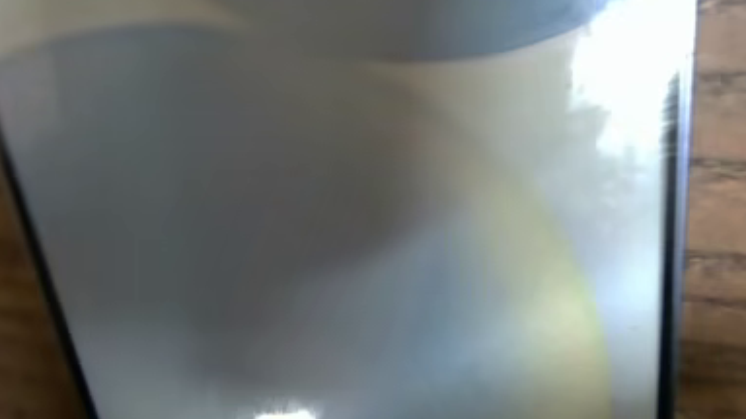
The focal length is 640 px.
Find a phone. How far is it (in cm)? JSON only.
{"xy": [337, 123], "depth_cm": 7.4}
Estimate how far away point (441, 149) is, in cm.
7.5
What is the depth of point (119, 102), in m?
0.075
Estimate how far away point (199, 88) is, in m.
0.073
